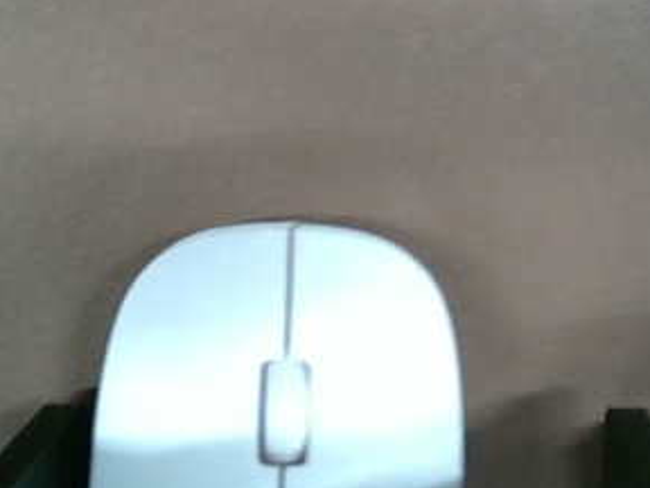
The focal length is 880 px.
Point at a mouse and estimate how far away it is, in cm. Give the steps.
Position in the image: (276, 468)
Endpoints: (93, 441), (463, 441)
Size in pixels = 463 - 93 = 370 px
True size ≈ 5.4 cm
Depth = focal length × true size / size in pixels = 880 × 5.4 / 370 = 12.8 cm
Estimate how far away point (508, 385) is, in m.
0.153
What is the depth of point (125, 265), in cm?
14.5
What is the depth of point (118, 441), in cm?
12.7
